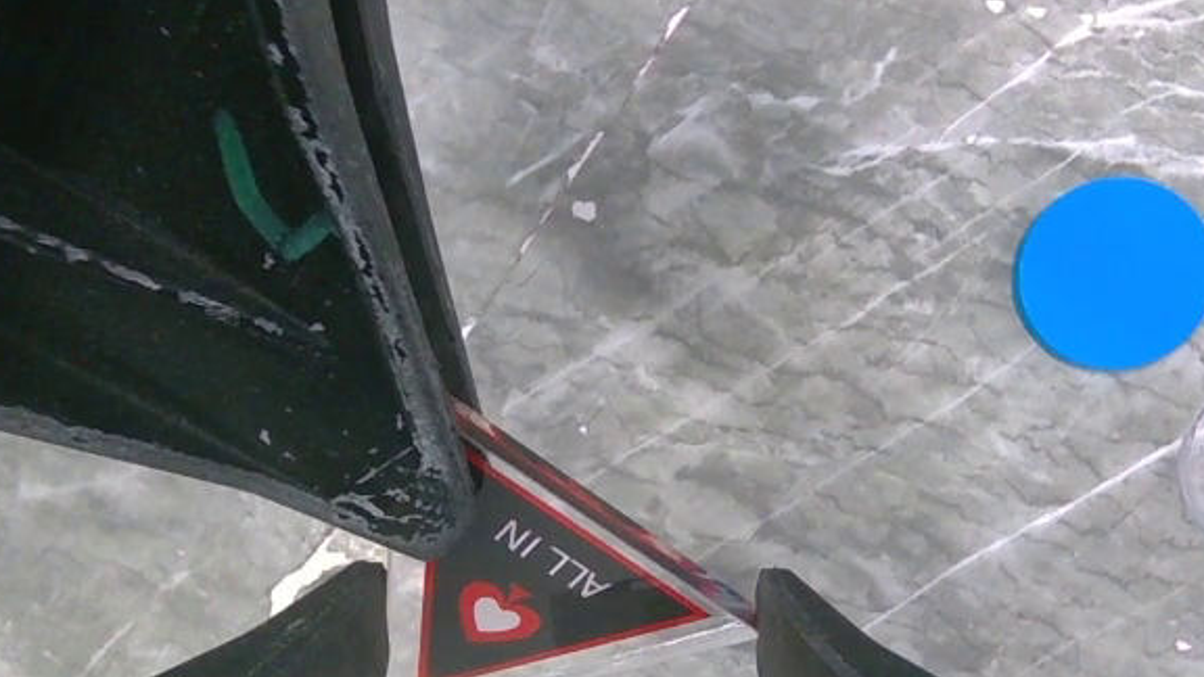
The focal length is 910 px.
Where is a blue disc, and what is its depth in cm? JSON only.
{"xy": [1115, 264], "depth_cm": 23.7}
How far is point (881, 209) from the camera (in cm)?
24.5
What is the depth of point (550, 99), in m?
0.252
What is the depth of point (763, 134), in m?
0.247
